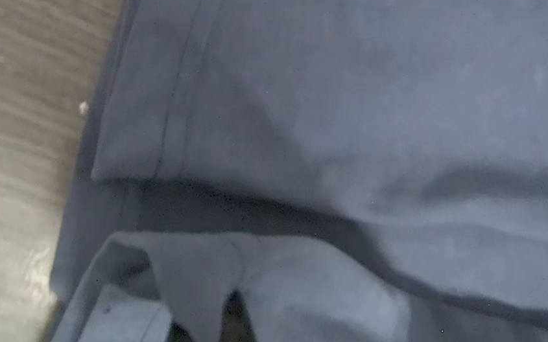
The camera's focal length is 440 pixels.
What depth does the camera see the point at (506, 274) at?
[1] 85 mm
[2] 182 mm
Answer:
[2] 182 mm
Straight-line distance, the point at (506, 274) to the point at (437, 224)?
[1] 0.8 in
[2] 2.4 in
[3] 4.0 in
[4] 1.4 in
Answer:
[4] 1.4 in
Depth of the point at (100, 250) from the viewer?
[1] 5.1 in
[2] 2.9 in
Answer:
[1] 5.1 in
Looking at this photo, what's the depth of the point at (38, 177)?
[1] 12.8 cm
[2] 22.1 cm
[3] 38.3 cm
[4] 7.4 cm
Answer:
[1] 12.8 cm
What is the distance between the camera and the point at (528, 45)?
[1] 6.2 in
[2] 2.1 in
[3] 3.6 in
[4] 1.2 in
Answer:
[1] 6.2 in
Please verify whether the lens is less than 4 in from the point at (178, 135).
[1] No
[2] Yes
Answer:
[1] No
